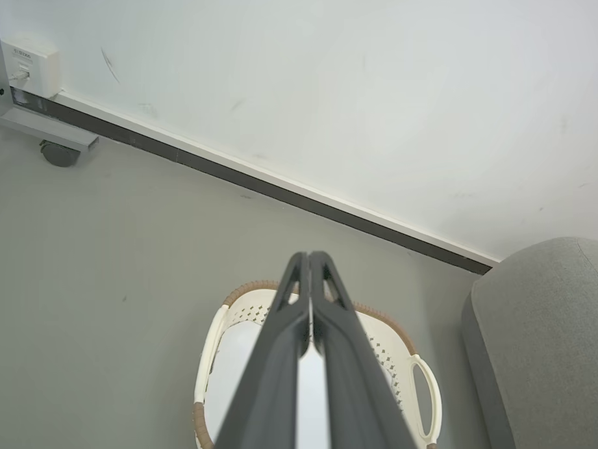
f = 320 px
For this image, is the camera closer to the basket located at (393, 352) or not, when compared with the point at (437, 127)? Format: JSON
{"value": true}
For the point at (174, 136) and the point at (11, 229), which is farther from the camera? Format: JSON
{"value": "point at (174, 136)"}
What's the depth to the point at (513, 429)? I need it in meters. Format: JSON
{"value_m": 0.471}
